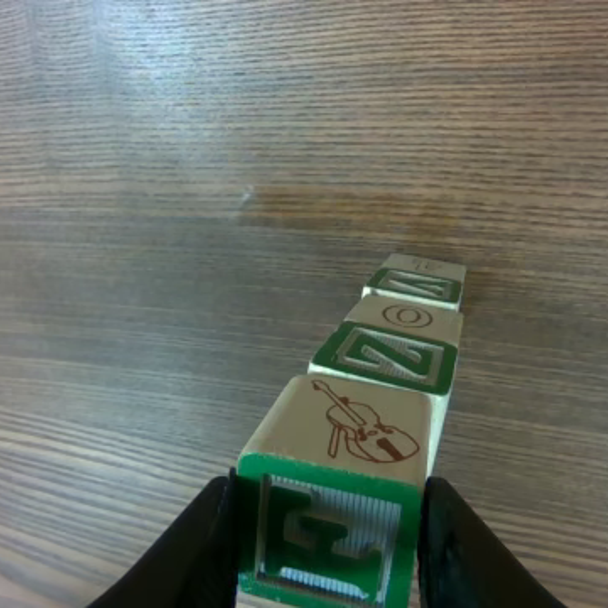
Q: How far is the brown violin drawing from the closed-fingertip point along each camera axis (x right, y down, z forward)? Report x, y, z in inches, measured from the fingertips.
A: (0.3, -0.4, -0.1)
